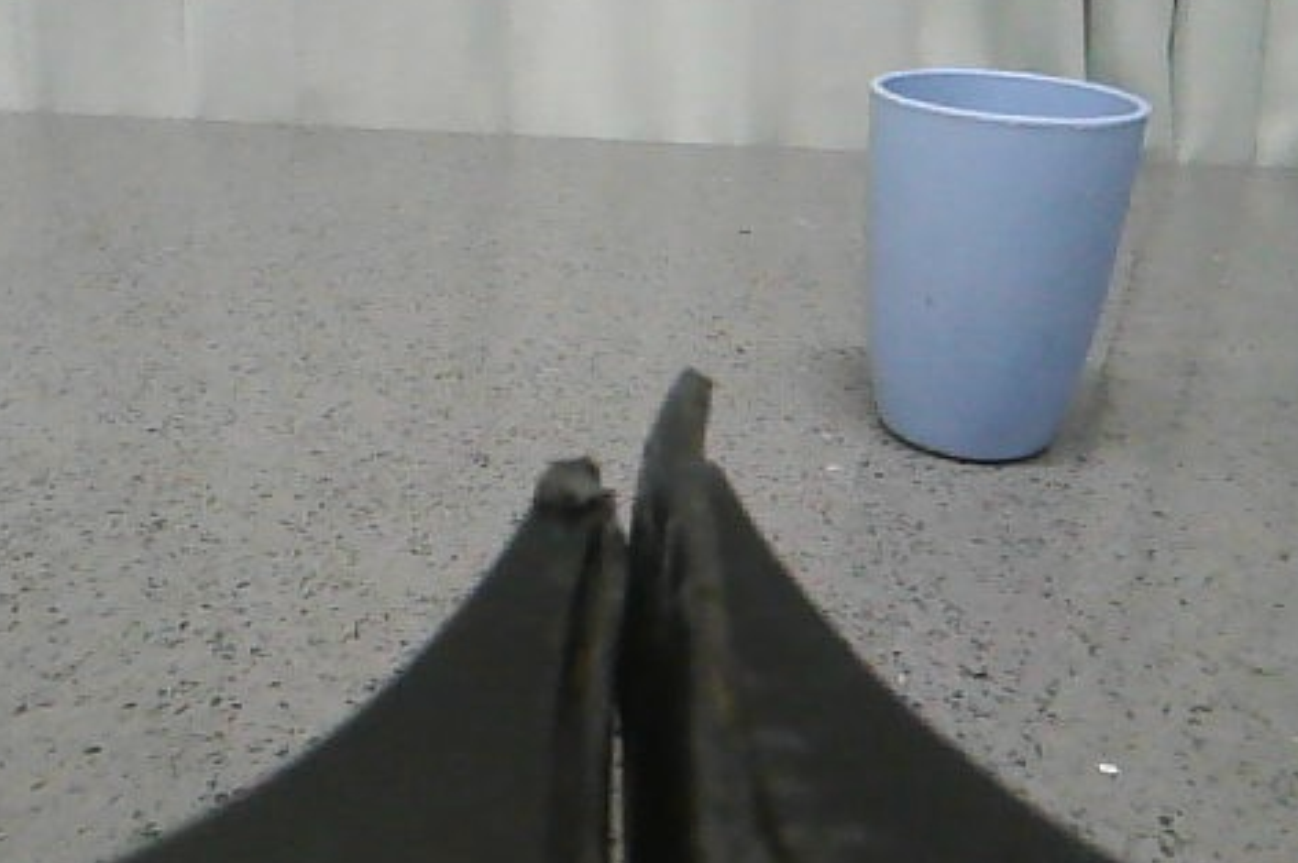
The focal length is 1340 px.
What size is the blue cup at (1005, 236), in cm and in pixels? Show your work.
Actual span ≈ 12.2 cm
Opposite edges: (999, 460), (1010, 73)
Apparent span = √((1010 − 999)² + (460 − 73)²) = 387 px
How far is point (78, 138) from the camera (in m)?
0.732
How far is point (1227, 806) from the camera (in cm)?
26.1
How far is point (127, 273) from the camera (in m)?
0.527
